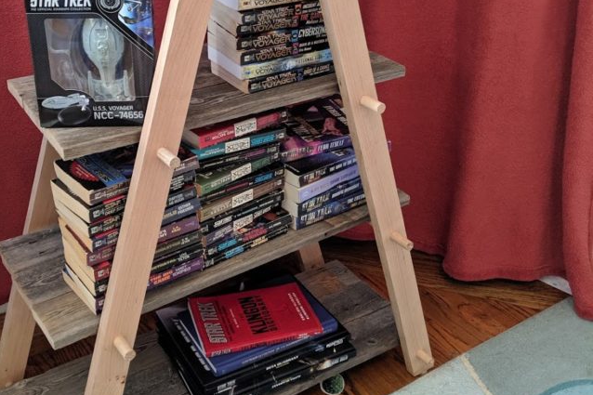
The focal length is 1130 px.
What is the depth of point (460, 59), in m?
1.904
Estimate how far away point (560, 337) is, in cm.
183.1
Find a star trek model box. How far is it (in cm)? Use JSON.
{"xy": [91, 44], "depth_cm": 138.6}
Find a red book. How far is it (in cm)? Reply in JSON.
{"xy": [252, 318], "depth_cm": 172.7}
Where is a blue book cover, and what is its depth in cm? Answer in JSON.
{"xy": [252, 353], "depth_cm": 165.5}
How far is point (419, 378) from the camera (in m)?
1.755
